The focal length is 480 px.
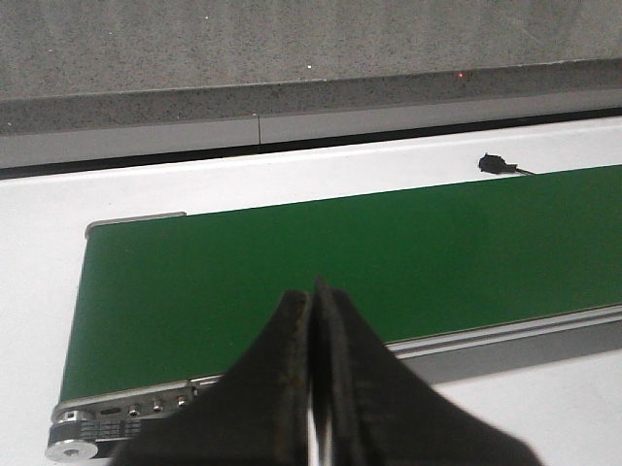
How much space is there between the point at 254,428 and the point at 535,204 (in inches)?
16.46

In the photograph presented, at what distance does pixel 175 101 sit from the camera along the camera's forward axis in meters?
0.511

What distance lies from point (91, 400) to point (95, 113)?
321 millimetres

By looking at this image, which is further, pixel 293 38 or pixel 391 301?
pixel 293 38

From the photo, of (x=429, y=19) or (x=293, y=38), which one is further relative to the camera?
(x=429, y=19)

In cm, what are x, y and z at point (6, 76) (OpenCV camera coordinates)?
(-32.3, -14.3, 50.8)

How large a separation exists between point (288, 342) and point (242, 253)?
289 mm

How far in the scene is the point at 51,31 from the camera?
590 mm

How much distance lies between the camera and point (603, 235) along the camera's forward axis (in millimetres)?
397

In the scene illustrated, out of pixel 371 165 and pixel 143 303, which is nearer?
pixel 143 303

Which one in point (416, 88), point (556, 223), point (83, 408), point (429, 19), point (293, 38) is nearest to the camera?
point (83, 408)

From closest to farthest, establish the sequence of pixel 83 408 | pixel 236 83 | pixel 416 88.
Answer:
1. pixel 83 408
2. pixel 236 83
3. pixel 416 88

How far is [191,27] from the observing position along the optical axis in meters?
0.614

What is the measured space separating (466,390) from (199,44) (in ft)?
1.563

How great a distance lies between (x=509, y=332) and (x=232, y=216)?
0.232 metres

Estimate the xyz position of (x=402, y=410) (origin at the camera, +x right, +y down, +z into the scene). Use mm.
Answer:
(13, 28, 68)

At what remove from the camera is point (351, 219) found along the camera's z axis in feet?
1.334

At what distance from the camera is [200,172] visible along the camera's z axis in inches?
21.79

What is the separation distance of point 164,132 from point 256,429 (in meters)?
0.525

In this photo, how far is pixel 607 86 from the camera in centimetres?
62.3

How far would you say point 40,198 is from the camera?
51.2 cm

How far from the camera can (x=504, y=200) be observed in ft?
1.400

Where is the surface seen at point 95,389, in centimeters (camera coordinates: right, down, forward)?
(-13.1, 10.8, 29.1)
